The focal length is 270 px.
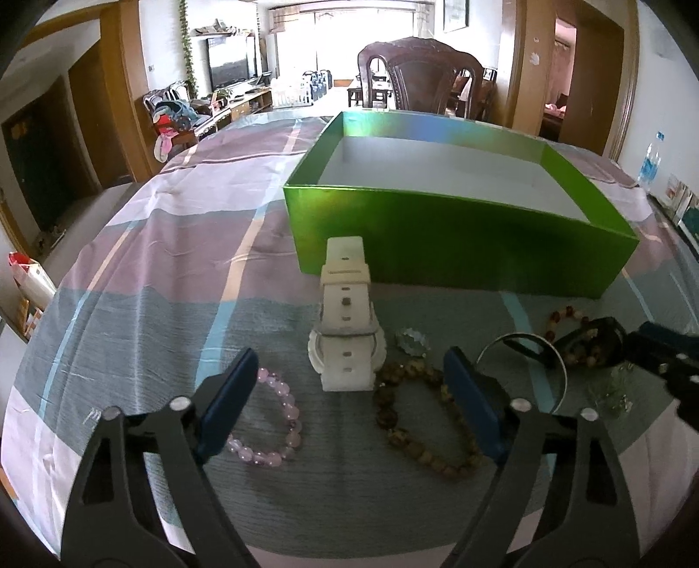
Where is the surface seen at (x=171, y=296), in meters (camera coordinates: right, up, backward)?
(-0.142, -0.015, -0.181)

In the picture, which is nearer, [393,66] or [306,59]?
[393,66]

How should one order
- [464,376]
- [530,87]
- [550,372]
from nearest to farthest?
[464,376]
[550,372]
[530,87]

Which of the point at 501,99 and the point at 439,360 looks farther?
the point at 501,99

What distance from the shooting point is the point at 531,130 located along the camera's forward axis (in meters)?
1.593

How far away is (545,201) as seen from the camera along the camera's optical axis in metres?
0.269

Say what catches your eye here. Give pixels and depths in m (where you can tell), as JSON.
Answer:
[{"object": "empty green box", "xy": [458, 244], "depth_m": 0.155}, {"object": "pink bead bracelet", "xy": [273, 425]}, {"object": "striped cloth", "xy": [175, 244], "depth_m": 0.225}, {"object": "brown bead bracelet", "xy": [419, 415]}, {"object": "white watch", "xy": [347, 323], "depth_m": 0.103}]

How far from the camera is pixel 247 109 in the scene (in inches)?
129.54

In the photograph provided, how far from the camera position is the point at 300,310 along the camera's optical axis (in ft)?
0.574

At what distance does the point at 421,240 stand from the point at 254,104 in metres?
4.670

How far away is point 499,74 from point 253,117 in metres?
2.269

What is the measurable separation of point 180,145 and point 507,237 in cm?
334.8

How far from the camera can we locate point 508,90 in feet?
4.852

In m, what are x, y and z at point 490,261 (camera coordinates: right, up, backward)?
(0.093, 0.011, -0.161)

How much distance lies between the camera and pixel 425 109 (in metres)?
0.803

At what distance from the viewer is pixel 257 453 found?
0.111m

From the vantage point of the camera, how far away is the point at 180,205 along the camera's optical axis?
28.1 cm

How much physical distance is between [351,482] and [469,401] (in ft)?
0.243
